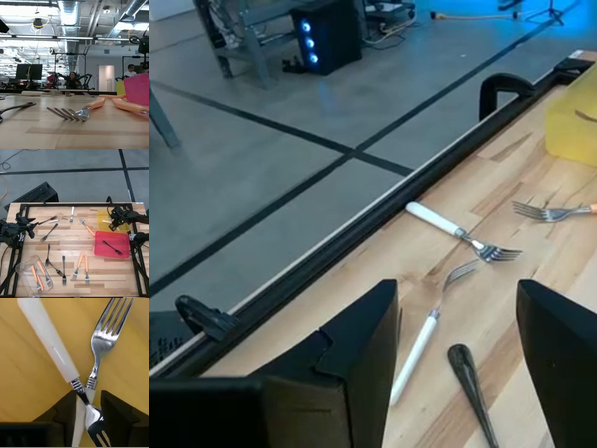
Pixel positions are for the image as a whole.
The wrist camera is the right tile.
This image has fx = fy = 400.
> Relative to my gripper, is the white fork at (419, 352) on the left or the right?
Left
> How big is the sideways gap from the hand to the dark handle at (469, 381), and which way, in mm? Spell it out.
Right: twenty-nine millimetres
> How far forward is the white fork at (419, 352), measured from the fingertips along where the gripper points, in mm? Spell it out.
Two hundred four millimetres
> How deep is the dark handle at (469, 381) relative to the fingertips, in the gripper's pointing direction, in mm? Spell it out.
One hundred seventy-two millimetres
